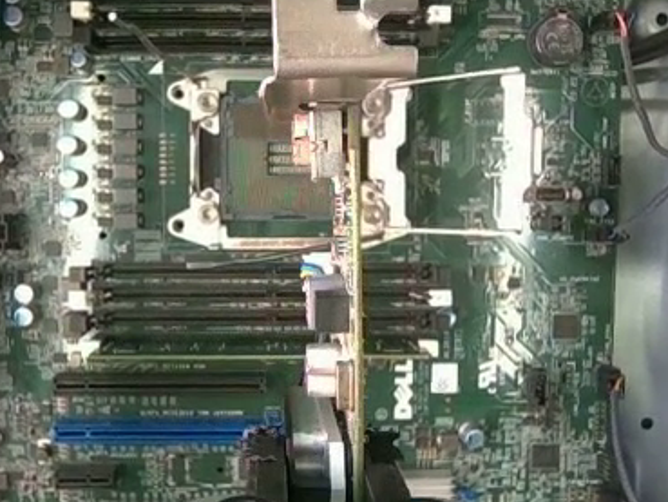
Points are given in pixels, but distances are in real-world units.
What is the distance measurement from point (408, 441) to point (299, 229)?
0.343 feet

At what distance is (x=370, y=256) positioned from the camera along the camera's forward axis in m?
0.308

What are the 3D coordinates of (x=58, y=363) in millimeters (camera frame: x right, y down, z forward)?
(-118, 48, 297)

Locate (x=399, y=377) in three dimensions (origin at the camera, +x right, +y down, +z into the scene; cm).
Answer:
(2.8, 5.5, 31.4)

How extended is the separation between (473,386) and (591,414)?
0.055m

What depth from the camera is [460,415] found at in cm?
31.7

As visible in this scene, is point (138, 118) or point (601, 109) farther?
point (601, 109)

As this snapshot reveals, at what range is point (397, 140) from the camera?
29.5cm

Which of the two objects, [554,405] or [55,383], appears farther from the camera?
[554,405]

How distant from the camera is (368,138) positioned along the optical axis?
0.981ft

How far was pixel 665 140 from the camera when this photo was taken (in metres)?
0.330

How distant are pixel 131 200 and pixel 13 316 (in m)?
0.072

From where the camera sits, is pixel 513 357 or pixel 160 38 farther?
pixel 513 357

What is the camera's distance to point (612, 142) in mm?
316

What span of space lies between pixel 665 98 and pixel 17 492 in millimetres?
337

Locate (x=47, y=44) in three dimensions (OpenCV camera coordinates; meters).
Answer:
(-0.120, -0.087, 0.289)

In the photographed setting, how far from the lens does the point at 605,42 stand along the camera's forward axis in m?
0.313

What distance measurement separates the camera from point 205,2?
0.960 feet

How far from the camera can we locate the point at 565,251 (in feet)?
1.040

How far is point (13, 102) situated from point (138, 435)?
0.151m

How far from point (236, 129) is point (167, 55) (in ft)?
0.139
